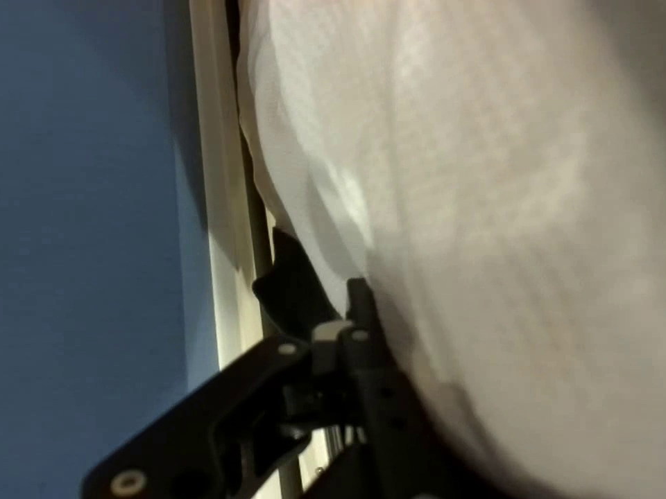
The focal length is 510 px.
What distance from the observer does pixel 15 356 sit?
0.546 ft

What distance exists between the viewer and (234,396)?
10.1 centimetres

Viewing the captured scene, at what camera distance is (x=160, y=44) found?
0.215 m

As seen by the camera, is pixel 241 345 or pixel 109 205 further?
pixel 241 345

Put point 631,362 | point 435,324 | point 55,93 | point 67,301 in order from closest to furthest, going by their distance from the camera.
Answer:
point 631,362 → point 435,324 → point 67,301 → point 55,93

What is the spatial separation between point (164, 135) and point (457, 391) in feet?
0.501

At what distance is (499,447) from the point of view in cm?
9.2

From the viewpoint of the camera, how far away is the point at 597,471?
0.074m

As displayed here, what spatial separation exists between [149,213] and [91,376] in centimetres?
6.1

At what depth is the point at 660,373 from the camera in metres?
0.076

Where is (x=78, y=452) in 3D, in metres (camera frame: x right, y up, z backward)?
(-0.080, -0.064, -0.155)

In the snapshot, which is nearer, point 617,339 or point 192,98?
point 617,339

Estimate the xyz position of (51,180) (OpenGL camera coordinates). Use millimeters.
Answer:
(-109, 27, -192)

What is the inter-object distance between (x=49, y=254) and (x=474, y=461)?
0.161 meters

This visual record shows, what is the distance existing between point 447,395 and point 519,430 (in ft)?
0.050

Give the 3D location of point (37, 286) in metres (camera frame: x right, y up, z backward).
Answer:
(-0.106, -0.013, -0.175)

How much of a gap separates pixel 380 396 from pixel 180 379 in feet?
0.299

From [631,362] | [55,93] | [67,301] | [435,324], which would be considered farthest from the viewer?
[55,93]

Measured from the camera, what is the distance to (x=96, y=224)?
0.605 ft

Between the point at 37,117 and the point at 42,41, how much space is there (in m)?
0.040

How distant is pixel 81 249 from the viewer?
18.1cm

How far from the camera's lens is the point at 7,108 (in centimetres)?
20.4
